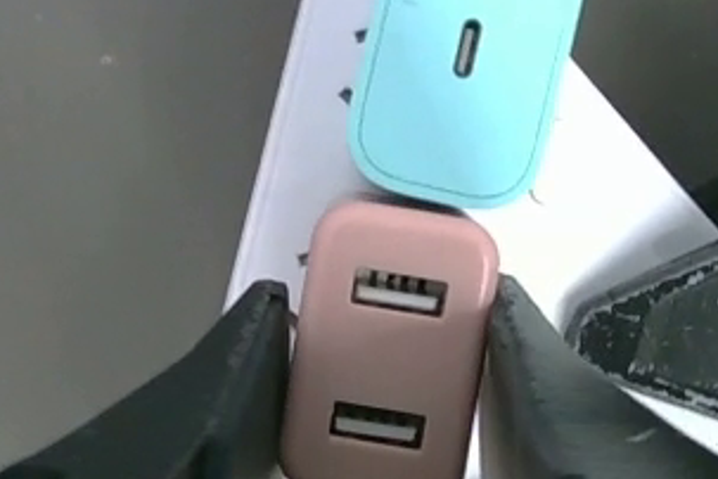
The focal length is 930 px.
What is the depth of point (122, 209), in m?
0.191
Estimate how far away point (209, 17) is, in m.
0.192
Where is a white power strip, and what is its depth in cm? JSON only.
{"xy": [302, 148], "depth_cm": 16.0}
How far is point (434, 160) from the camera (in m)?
0.124
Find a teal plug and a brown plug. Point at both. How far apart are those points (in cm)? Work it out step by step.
Teal plug: at (468, 50), depth ≈ 12.4 cm
Brown plug: at (392, 359), depth ≈ 12.0 cm
Offset across the image ≈ 4.2 cm
Depth offset = 12.4 - 12.0 = 0.4 cm
Total distance = √(offset across the image² + depth offset²) = √(4.2² + 0.4²) = 4.2 cm
